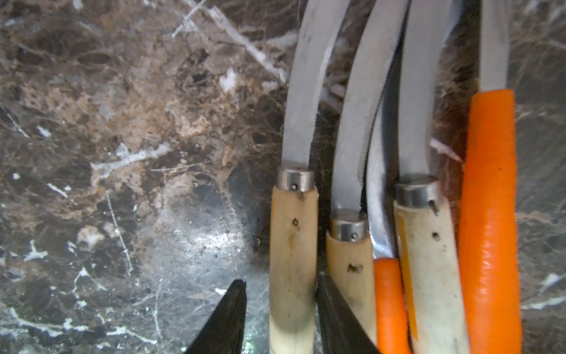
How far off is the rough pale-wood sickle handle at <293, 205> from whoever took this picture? About 3.1 inches from the camera.
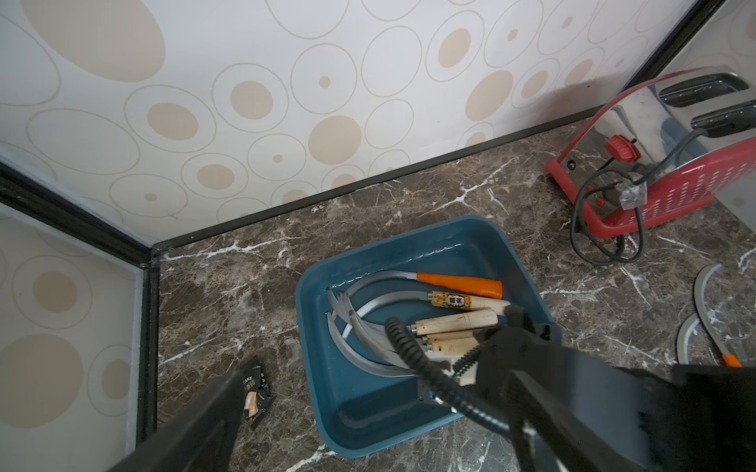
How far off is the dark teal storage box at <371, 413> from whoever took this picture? About 15.2 inches from the camera.
